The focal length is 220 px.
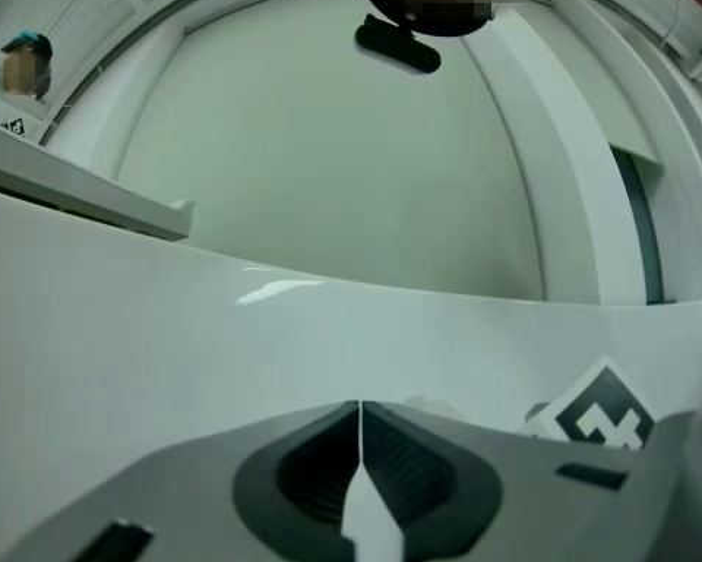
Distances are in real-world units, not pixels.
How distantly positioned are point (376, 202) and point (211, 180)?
1.565 ft

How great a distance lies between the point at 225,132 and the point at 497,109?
83.0 centimetres

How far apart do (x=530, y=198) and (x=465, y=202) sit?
200 millimetres

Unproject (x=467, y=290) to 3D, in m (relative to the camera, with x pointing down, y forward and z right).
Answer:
(0.020, 0.469, 0.268)

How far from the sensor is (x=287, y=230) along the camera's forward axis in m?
0.524

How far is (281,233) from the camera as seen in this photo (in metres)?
0.525

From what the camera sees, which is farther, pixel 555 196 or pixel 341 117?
pixel 341 117

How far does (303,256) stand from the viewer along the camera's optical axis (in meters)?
0.513

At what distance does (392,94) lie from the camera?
0.531 metres

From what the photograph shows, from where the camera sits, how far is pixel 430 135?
1.669 ft

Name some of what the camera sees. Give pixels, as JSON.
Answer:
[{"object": "ledge", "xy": [57, 185]}]

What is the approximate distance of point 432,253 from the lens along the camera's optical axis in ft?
1.588

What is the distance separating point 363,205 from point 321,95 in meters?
0.399

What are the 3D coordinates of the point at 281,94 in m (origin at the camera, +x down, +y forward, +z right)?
(-0.591, 0.573, -0.225)

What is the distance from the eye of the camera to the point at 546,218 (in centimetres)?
42.3

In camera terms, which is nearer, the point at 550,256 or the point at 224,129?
the point at 550,256

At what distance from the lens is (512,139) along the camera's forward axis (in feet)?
1.602
